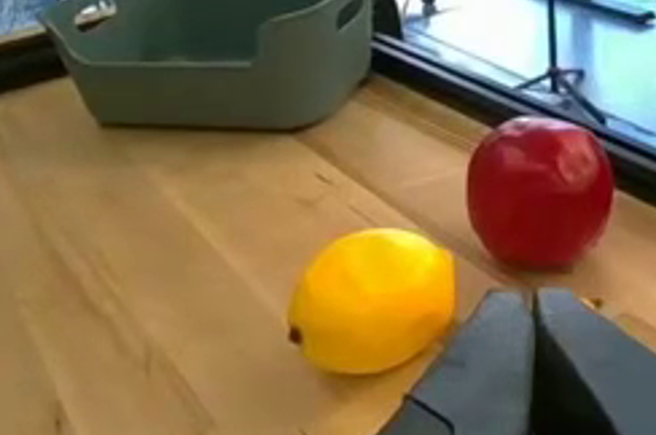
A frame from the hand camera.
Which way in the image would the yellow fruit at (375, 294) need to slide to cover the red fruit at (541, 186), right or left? Right
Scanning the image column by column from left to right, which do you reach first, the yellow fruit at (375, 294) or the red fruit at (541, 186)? The yellow fruit
